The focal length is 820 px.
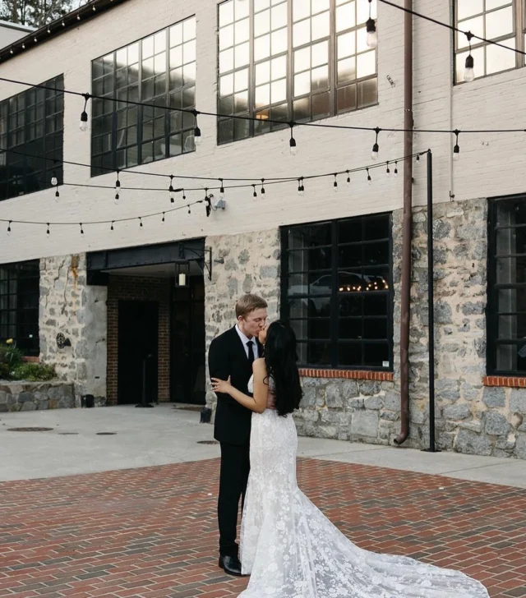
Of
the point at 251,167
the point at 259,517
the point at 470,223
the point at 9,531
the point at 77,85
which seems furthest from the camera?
the point at 77,85

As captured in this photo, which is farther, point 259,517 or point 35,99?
point 35,99

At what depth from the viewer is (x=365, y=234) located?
11750 millimetres

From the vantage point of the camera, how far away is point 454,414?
10.5 metres

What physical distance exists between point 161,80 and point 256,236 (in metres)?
4.23

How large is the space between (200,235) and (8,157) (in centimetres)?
791

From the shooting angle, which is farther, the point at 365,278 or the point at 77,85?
the point at 77,85

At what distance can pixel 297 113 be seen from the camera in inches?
504

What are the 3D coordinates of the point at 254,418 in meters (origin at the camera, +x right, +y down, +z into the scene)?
(-0.05, 0.76, 5.23)

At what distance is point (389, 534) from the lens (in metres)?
6.23

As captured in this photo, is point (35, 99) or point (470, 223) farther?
point (35, 99)

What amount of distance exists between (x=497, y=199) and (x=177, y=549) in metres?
6.45

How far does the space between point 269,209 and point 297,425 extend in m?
3.39

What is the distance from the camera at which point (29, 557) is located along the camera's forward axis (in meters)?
5.58

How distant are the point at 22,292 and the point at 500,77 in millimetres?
12766

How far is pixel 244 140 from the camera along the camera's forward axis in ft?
44.6

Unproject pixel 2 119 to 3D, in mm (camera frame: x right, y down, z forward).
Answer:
(-6391, -4398, 20172)

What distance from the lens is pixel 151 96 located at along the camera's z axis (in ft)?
51.4

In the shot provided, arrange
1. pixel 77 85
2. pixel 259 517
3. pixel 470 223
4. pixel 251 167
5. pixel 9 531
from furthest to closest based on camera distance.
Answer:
pixel 77 85 > pixel 251 167 > pixel 470 223 > pixel 9 531 > pixel 259 517

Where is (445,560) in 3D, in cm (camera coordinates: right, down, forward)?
(121, 174, 547)

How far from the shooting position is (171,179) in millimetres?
14758

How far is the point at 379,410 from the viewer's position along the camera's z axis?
1132 centimetres

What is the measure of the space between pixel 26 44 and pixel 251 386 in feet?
53.0
